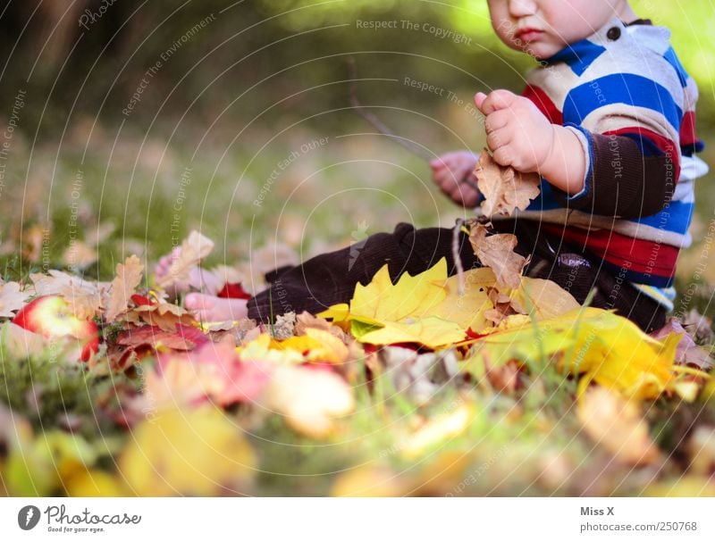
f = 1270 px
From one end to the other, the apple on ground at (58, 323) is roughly 6.9 cm.
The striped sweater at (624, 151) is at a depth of 104.9 cm.
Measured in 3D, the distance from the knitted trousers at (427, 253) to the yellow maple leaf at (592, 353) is 24.9 cm.
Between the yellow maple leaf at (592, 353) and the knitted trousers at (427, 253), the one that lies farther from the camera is the knitted trousers.
